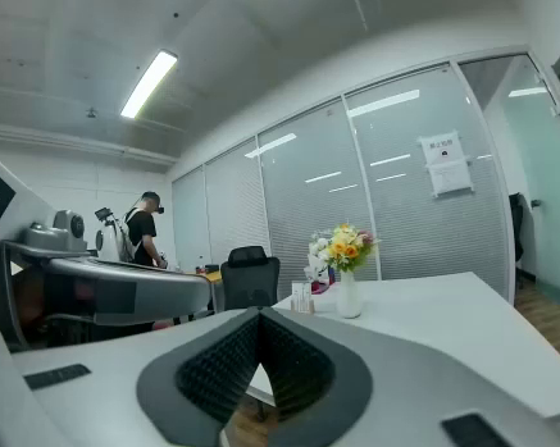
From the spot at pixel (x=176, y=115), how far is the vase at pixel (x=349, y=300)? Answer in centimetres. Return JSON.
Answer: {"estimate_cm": 408}
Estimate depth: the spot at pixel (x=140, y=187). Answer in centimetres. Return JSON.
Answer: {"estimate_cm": 323}
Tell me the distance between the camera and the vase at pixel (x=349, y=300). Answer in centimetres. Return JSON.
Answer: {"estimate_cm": 71}
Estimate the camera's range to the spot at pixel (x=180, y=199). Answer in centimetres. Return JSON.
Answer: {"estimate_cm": 340}
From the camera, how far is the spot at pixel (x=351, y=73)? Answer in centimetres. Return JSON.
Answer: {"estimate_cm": 163}
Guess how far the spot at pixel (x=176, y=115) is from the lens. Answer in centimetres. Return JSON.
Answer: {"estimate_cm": 312}
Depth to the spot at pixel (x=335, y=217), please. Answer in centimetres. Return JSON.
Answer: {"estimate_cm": 178}
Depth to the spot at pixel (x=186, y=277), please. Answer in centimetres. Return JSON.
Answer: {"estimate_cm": 11}
